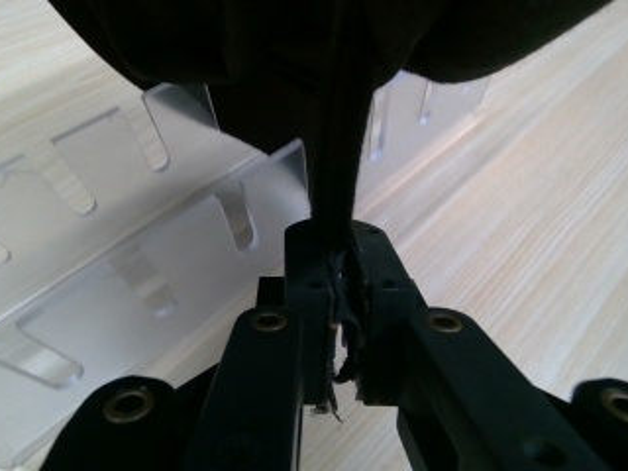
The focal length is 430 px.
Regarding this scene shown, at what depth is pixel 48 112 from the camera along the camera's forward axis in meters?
0.278

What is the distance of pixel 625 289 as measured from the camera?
0.669ft

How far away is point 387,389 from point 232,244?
9.7cm

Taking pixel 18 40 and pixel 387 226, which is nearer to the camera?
pixel 387 226

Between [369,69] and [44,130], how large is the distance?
0.269 meters

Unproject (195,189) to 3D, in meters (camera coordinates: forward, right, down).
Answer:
(0.229, -0.065, -0.025)

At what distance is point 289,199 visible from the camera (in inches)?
6.75

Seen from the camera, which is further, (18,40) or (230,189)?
(18,40)

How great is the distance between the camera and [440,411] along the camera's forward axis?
63 mm

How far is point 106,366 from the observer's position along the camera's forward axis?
14.7cm

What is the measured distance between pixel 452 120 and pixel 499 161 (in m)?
0.037

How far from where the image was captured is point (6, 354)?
91mm

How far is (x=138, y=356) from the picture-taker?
163 millimetres

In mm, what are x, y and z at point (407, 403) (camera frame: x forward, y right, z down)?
(80, 17, 31)

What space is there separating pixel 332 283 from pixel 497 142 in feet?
0.691

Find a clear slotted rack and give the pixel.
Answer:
(75, 285)

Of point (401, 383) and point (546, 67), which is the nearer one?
point (401, 383)

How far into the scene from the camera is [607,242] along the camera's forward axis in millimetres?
220
